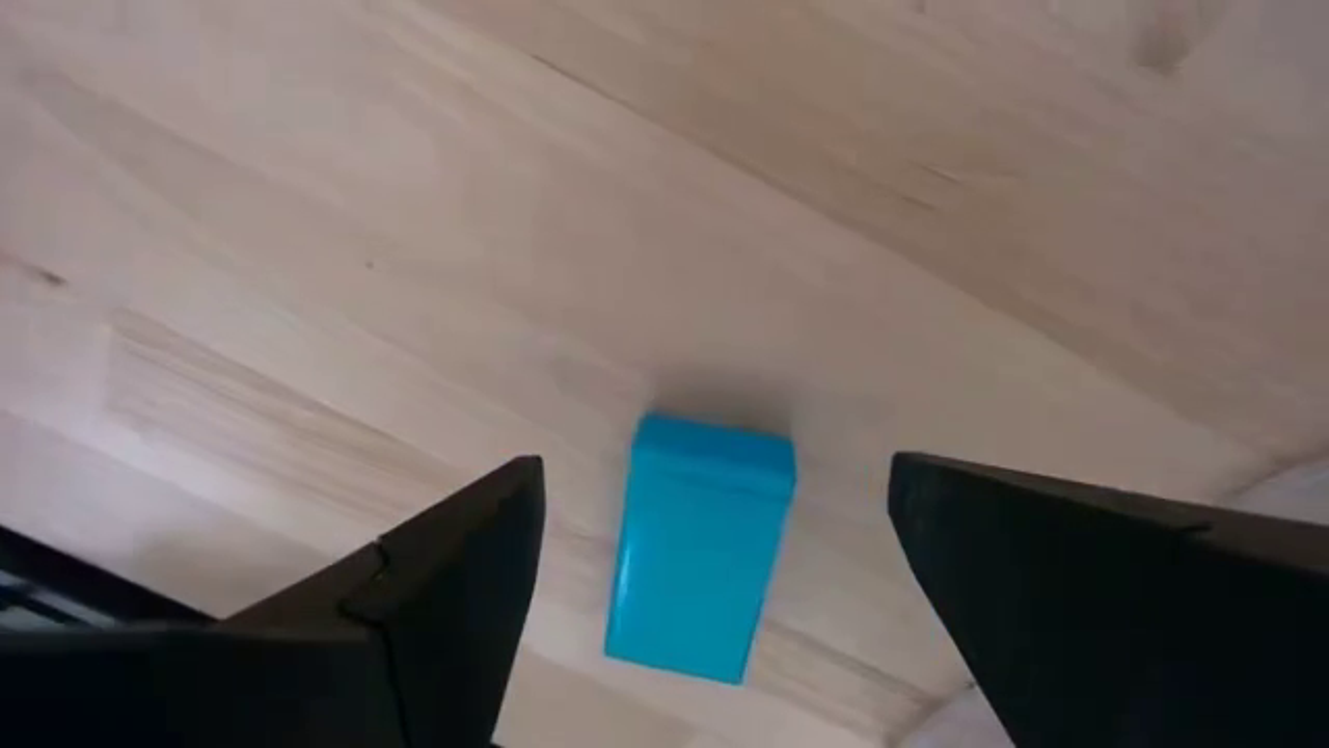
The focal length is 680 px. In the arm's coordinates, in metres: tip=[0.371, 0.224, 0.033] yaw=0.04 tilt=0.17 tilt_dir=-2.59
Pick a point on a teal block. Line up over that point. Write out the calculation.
Teal block: at (698, 545)
Where the gripper would land: (741, 375)
Error right in the picture ≈ -0.007 m
Error up in the picture ≈ -0.034 m
Picture right, in the arm's axes = (cos(yaw), sin(yaw)) = (cos(0.04), sin(0.04)) = (0.999, 0.040)
Picture up, in the arm's axes = (-sin(yaw), cos(yaw)) = (-0.040, 0.999)
Move = error right × picture right + error up × picture up = -0.007 × (0.999, 0.040) + (-0.034) × (-0.040, 0.999) = (-0.006, -0.034) m
Target = tip + move = (0.371, 0.224) + (-0.006, -0.034) = (0.365, 0.190) m
Length of the move = √((-0.006)² + (-0.034)²) = 0.035 m
Already lined up (within 0.02 m)? 0.035 ≥ 0.02, so no
